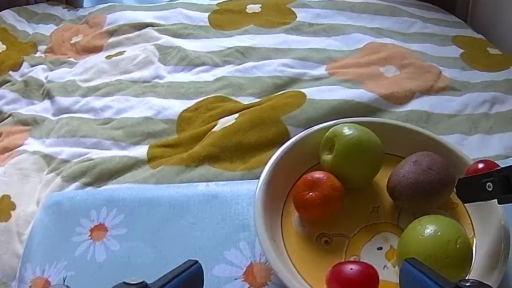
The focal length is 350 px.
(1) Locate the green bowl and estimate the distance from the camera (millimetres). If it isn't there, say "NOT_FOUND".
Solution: NOT_FOUND
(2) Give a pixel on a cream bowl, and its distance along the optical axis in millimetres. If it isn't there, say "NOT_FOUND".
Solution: x=262, y=209, 245 millimetres
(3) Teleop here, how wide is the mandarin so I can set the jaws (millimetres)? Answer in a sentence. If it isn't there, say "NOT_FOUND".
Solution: Width-wise, the mandarin comes in at 39 millimetres.
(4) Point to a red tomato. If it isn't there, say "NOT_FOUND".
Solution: x=351, y=281
